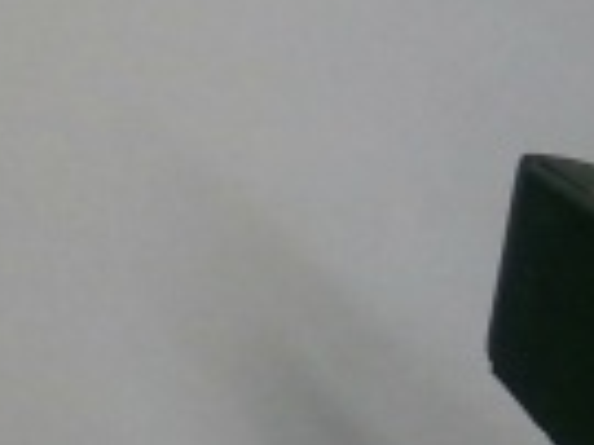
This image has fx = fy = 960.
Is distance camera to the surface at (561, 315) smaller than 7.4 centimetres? No.
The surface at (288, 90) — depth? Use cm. 19.8
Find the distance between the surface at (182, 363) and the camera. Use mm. 168
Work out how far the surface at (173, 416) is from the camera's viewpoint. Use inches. 6.4
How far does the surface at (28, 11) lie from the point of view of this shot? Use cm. 22.4
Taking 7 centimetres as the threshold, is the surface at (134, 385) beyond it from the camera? Yes.
